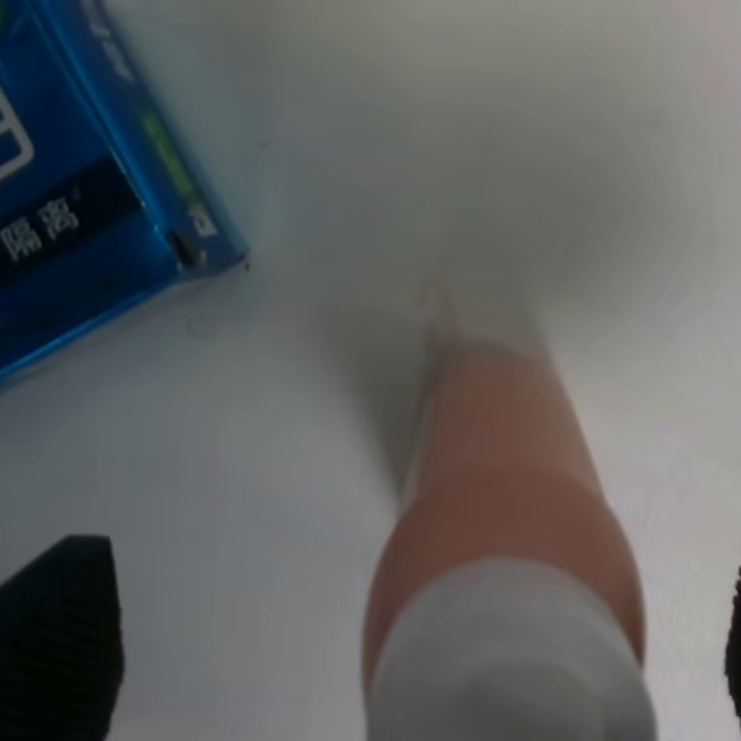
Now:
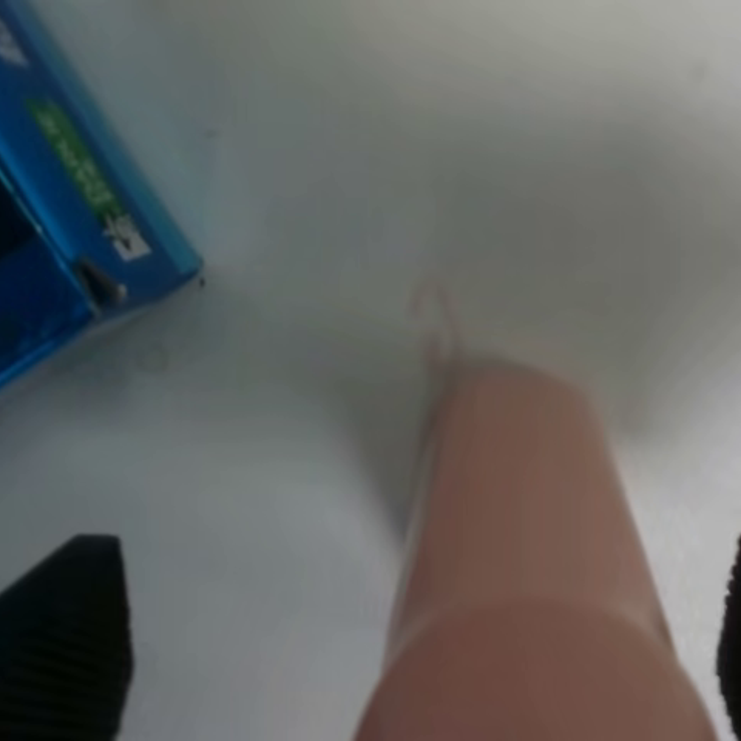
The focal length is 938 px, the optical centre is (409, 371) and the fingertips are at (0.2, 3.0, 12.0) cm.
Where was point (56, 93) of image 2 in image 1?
[152, 105]
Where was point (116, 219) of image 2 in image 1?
[194, 205]
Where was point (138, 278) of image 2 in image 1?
[210, 250]
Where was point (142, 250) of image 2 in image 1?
[212, 231]
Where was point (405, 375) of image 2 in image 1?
[406, 352]
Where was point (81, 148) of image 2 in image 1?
[170, 149]
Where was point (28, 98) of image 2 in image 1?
[136, 106]
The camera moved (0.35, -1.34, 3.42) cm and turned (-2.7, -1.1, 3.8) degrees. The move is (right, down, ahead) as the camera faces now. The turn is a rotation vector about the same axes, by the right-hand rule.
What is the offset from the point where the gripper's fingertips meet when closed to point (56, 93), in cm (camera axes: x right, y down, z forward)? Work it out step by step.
Match in image 1: (152, 105)
Lens distortion: small
Corrected for the turn = (152, 105) rotated by (2.7, 1.1, -3.8) degrees = (149, 75)
Parallax in x = 149 - 56 = 93 px
Pixels from centre = 149 - 409 = -260 px
Depth = (focal length * move right - pixels from centre * move ahead) / parallax = (938 * 0.35 - (-260) * 3.42) / 93 = (328.3 - (-889.2)) / 93 = 1217.5 / 93 = 13.1 cm
Right of the camera = (x - centre x) * depth / focal length = (56 - 409) * 13.1 / 938 = -4.9 cm
Down from the camera = (y - centre y) * depth / focal length = (93 - 371) * 13.1 / 938 = -3.9 cm
Offset = (right, down, depth) - fingertips = (-4.9, -3.9, 13.1) - (0.2, 3.0, 12.0) = (-5.1, -6.9, 1.1) cm
Would the fingertips close on that exact spot? no
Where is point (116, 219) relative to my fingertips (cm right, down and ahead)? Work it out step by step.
Match in image 1: (194, 205)
Lens distortion: small
Corrected for the turn = (194, 205) rotated by (2.7, 1.1, -3.8) degrees = (199, 174)
Parallax in x = 199 - 116 = 83 px
Pixels from centre = 199 - 409 = -210 px
Depth = (focal length * move right - pixels from centre * move ahead) / parallax = (938 * 0.35 - (-210) * 3.42) / 83 = (328.3 - (-718.2)) / 83 = 1046.5 / 83 = 12.6 cm
Right of the camera = (x - centre x) * depth / focal length = (116 - 409) * 12.6 / 938 = -3.9 cm
Down from the camera = (y - centre y) * depth / focal length = (219 - 371) * 12.6 / 938 = -2.0 cm
Offset = (right, down, depth) - fingertips = (-3.9, -2.0, 12.6) - (0.2, 3.0, 12.0) = (-4.1, -5.0, 0.6) cm
Would the fingertips close on that exact spot? no
